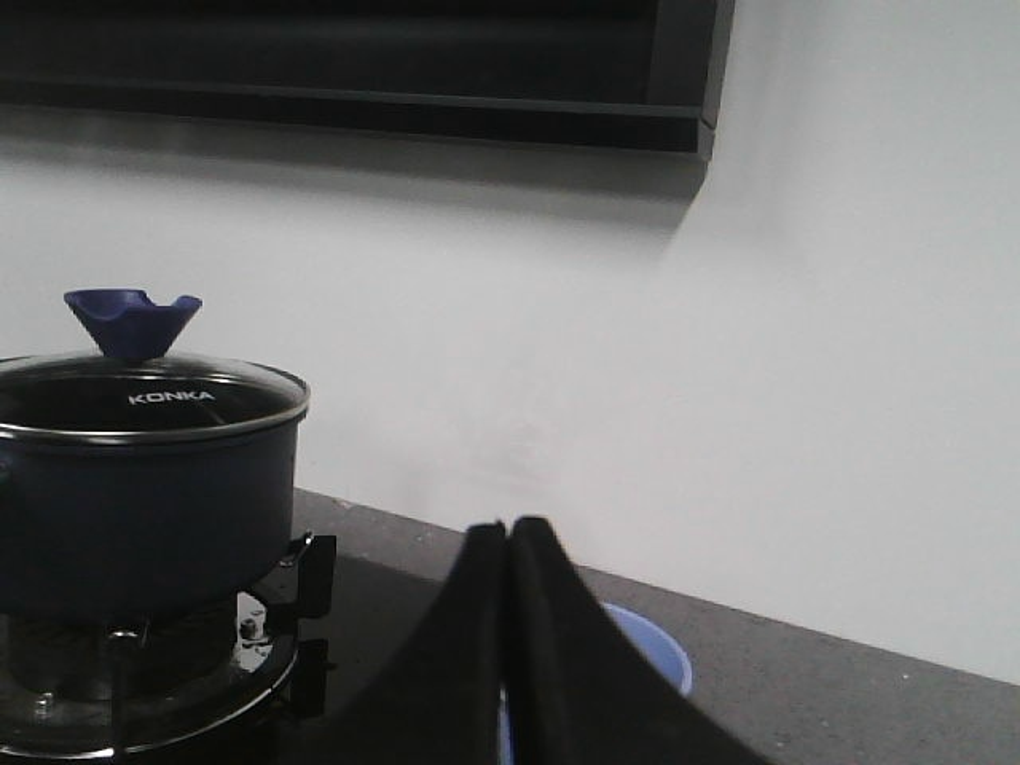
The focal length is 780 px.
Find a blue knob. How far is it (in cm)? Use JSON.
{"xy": [129, 327], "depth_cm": 38.1}
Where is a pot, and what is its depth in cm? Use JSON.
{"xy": [147, 461], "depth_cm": 33.0}
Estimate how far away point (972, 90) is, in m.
0.478
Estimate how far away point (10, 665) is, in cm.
37.6
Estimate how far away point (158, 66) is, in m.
0.671
